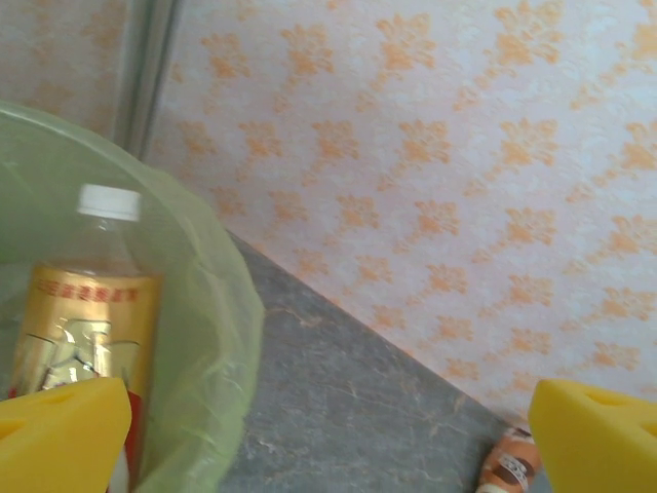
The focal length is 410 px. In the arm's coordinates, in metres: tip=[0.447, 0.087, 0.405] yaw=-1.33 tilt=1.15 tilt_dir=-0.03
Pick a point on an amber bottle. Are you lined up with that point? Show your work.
Amber bottle: at (87, 318)
Going straight down, the gripper lands at: (197, 458)
Error right in the image ~ -0.060 m
Error up in the image ~ 0.060 m
Image right, in the arm's axes = (cos(yaw), sin(yaw)) = (cos(-1.33), sin(-1.33)) = (0.238, -0.971)
Image up, in the arm's axes = (-sin(yaw), cos(yaw)) = (0.971, 0.238)
Move = error right * image right + error up * image up = -0.060 * (0.238, -0.971) + 0.060 * (0.971, 0.238) = (0.044, 0.073) m
New position = tip + move = (0.447, 0.087) + (0.044, 0.073) = (0.491, 0.160) m
Distance to move = sqrt(0.044**2 + 0.073**2) = 0.085 m
Lined up (within 0.02 m)? 0.085 >= 0.02, so no
